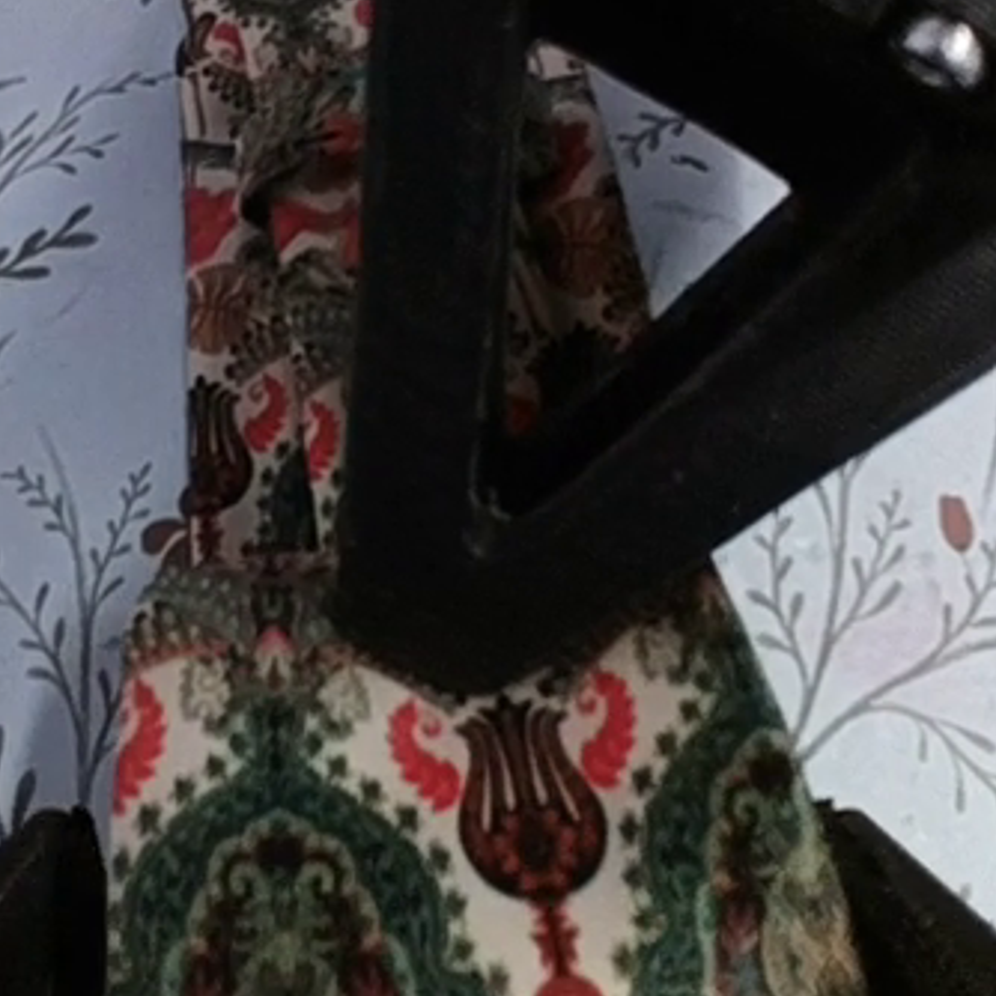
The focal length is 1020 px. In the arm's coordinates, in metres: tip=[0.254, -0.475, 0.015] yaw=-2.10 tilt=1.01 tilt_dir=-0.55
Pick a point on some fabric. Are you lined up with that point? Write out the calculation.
Fabric: pixel (562, 878)
Going straight down, the gripper lands at: (447, 870)
Gap right in the image ≈ 0.007 m
Gap up in the image ≈ -0.003 m
Image right, in the arm's axes = (cos(yaw), sin(yaw)) = (cos(-2.10), sin(-2.10)) = (-0.505, -0.863)
Image up, in the arm's axes = (-sin(yaw), cos(yaw)) = (0.863, -0.505)
Move = gap right × image right + gap up × image up = 0.007 × (-0.505, -0.863) + (-0.003) × (0.863, -0.505) = (-0.006, -0.005) m
New position = tip + move = (0.254, -0.475) + (-0.006, -0.005) = (0.248, -0.480) m
Length of the move = √((-0.006)² + (-0.005)²) = 0.008 m
Lined up (within 0.02 m)? 0.008 < 0.02, so yes
